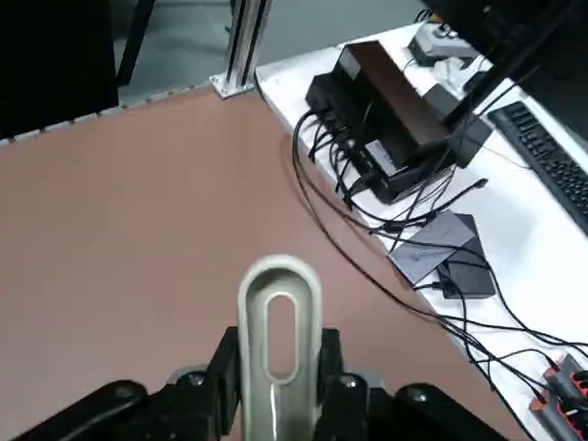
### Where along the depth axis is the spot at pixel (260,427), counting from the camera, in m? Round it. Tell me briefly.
The distance from the camera to the spot at pixel (260,427) is 0.14 m.

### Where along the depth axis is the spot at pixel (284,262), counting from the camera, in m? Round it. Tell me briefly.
The distance from the camera to the spot at pixel (284,262) is 0.14 m.

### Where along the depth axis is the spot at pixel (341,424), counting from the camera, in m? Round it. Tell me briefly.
The distance from the camera to the spot at pixel (341,424) is 0.08 m.

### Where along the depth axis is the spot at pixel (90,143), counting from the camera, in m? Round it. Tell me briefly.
The distance from the camera to the spot at pixel (90,143) is 0.59 m.

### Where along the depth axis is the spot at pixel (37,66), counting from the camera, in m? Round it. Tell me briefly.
The distance from the camera to the spot at pixel (37,66) is 0.61 m.

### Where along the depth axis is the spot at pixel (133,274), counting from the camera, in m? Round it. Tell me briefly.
The distance from the camera to the spot at pixel (133,274) is 0.52 m.

